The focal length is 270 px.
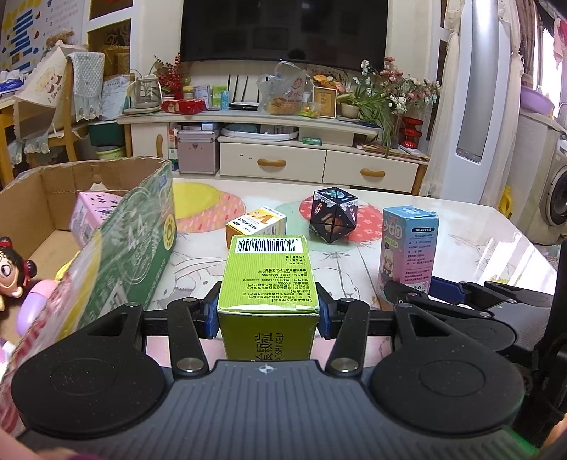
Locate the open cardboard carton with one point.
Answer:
(138, 241)

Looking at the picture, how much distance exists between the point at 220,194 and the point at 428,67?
1.57 meters

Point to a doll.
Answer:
(13, 272)

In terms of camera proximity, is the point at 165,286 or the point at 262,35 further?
the point at 262,35

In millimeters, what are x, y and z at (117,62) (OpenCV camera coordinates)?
(-984, -1044, 1239)

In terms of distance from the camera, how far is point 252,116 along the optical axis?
46.59 inches

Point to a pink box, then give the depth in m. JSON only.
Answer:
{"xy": [88, 216], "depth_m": 0.184}

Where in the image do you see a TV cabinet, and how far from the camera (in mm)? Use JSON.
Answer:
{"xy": [319, 159], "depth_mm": 1242}

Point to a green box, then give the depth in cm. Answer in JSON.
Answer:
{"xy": [269, 279], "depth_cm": 12.8}

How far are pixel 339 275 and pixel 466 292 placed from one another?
0.440ft

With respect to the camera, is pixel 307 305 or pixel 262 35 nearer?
pixel 307 305

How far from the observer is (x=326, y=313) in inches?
4.22

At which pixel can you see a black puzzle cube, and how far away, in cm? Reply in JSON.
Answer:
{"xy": [333, 214], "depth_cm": 30.2}

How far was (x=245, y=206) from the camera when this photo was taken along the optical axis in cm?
38.5

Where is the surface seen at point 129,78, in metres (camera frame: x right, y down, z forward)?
(-0.860, -0.893, 1.255)

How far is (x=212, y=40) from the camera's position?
1165 millimetres

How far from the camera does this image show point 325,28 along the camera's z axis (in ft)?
3.63

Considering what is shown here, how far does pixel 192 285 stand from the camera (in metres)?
0.24

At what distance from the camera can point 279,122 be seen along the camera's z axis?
1190 millimetres

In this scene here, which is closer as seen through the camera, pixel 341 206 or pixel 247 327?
pixel 247 327

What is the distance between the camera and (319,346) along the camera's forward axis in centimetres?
19.4

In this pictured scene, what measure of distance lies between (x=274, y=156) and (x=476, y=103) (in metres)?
1.11

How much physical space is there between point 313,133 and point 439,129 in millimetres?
687
